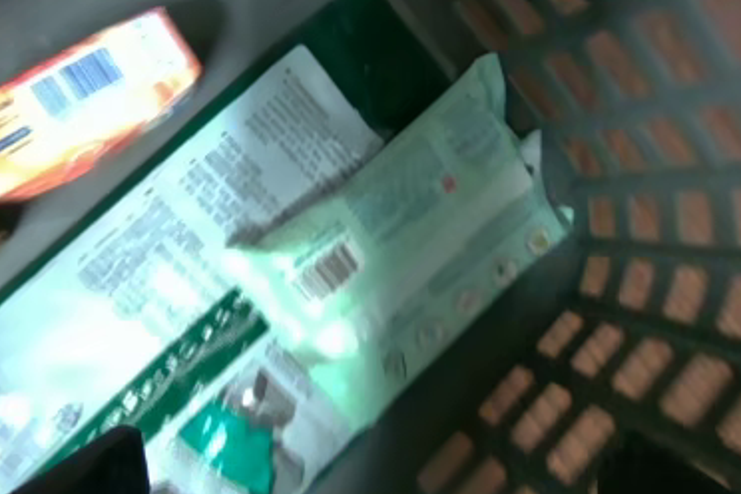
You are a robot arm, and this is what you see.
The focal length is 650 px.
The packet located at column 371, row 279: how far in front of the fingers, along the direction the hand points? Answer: 5 inches
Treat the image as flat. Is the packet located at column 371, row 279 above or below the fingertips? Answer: above
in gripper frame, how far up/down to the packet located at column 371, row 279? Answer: down 2 inches
